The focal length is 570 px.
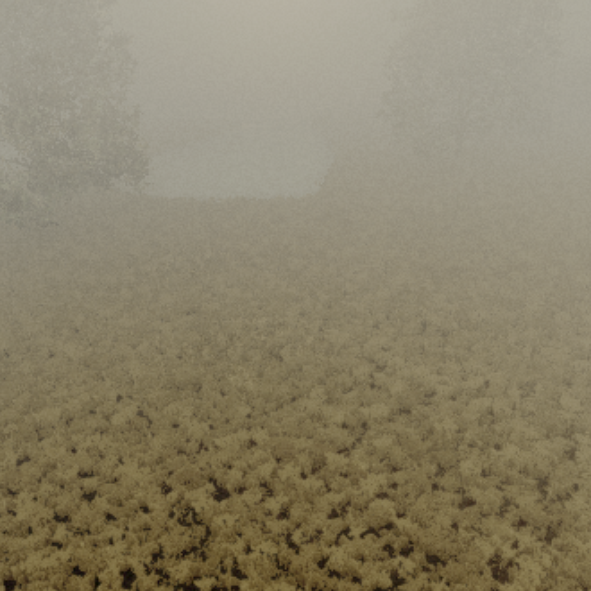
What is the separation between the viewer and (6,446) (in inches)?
583

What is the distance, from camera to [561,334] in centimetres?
2047

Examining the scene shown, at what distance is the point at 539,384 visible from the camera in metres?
17.7

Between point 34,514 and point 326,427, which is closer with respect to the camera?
point 34,514

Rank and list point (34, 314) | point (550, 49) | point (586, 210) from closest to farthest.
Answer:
point (34, 314) → point (586, 210) → point (550, 49)

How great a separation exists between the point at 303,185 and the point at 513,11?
55.3 feet

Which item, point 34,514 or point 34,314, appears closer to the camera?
point 34,514

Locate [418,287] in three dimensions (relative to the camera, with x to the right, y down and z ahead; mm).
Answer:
(4985, -164, 24648)

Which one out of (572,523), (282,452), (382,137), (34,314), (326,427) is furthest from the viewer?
(382,137)

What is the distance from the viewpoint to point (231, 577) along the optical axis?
10947 millimetres

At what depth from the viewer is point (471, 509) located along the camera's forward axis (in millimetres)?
12766

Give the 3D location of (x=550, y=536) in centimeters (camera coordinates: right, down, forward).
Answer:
(549, 526, 1233)

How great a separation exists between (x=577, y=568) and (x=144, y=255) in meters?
23.3

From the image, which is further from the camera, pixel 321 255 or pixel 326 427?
pixel 321 255

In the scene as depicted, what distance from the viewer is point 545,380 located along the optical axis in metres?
17.7

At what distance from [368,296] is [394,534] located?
1248 cm

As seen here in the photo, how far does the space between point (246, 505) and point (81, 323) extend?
12617 mm

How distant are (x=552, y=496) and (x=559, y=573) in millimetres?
2278
